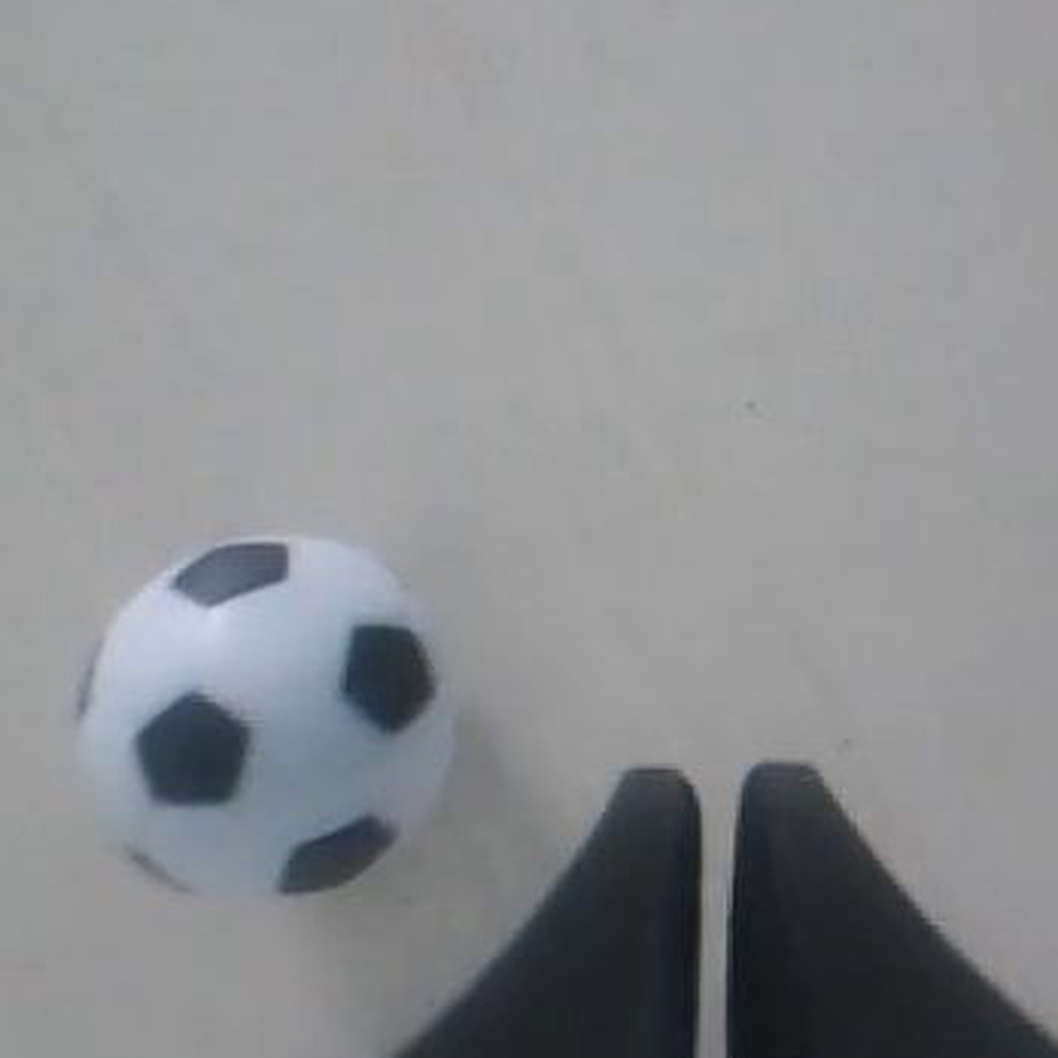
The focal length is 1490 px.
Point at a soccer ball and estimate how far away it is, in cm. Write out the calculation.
Position in the image: (262, 694)
Endpoints: (77, 715), (451, 715)
Size in pixels = 451 − 77 = 374 px
True size ≈ 3.3 cm
Distance = focal length × true size / size in pixels = 1490 × 3.3 / 374 = 13.1 cm
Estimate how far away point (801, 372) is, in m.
0.156
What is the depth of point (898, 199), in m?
0.153
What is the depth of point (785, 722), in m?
0.159
